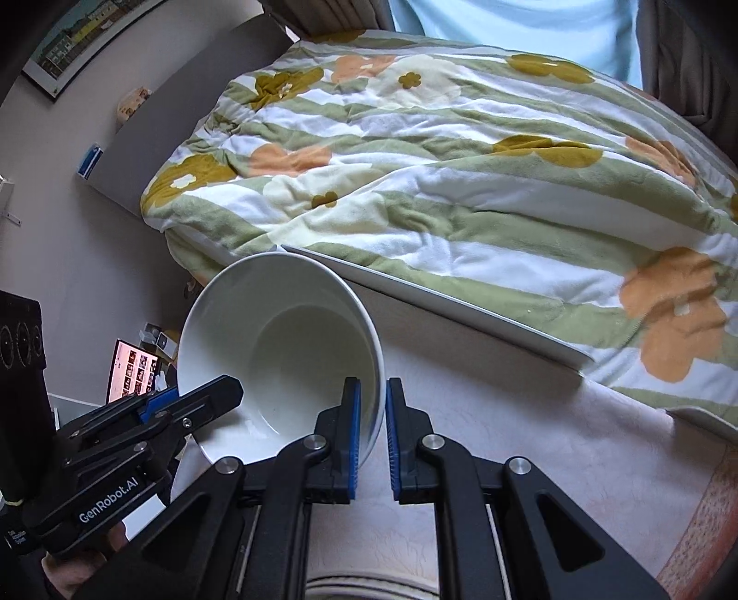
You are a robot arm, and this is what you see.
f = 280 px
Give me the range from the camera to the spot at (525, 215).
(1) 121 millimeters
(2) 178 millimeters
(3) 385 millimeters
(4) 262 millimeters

(3) 385 millimeters

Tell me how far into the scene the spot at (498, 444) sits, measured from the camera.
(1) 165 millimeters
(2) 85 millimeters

(1) 165 millimeters

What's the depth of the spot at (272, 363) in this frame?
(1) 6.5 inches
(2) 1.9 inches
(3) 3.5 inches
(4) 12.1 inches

(1) 6.5 inches

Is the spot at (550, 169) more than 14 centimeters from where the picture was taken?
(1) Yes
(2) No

(1) Yes

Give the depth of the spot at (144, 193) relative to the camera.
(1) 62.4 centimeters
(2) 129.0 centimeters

(1) 62.4 centimeters

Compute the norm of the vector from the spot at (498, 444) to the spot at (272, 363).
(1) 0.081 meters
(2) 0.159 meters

(2) 0.159 meters

